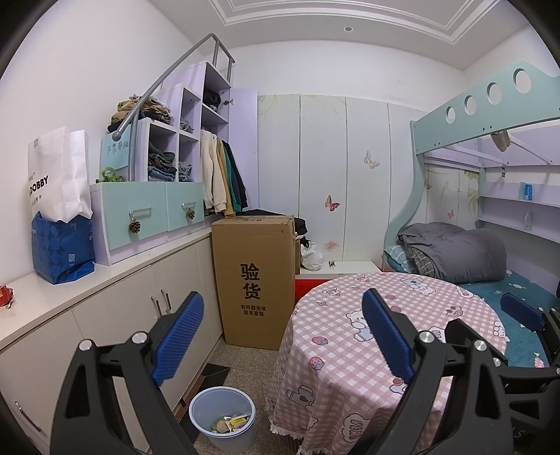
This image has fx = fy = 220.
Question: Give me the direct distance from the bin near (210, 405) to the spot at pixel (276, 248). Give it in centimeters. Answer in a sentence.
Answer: I'd say 84.3 centimetres.

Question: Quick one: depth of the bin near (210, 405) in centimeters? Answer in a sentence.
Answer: I'd estimate 64.1 centimetres.

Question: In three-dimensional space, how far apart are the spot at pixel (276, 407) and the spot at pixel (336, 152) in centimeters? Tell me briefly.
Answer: Around 174.0 centimetres.

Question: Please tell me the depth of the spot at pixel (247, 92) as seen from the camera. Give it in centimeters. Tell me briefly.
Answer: 156.1 centimetres or so.

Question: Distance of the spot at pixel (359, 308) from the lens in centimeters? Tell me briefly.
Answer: Looks like 49.2 centimetres.

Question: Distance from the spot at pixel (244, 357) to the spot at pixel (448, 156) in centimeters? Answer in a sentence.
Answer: That's roughly 233.5 centimetres.

